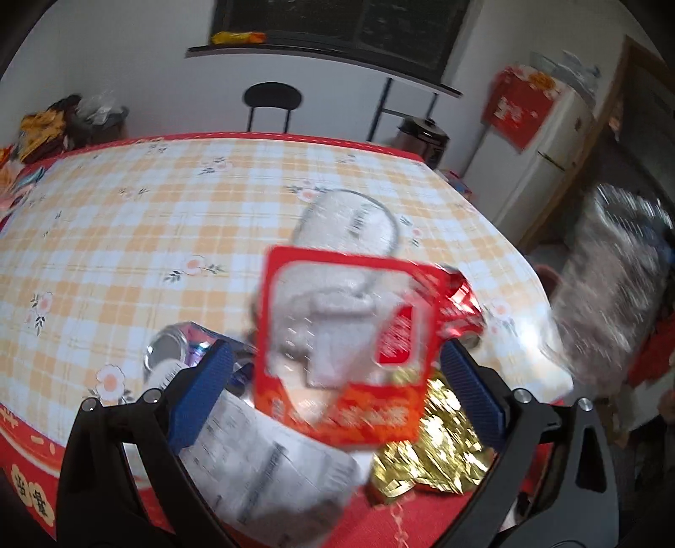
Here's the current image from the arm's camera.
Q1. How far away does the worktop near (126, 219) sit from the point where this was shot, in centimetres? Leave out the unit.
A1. 28.0

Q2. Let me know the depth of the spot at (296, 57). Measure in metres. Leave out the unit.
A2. 0.929

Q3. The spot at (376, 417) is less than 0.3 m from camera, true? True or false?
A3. true

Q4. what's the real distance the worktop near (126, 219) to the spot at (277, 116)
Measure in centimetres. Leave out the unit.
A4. 114.5

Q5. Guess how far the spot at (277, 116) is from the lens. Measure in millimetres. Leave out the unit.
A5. 1165

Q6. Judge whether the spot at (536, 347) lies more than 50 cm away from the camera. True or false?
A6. false

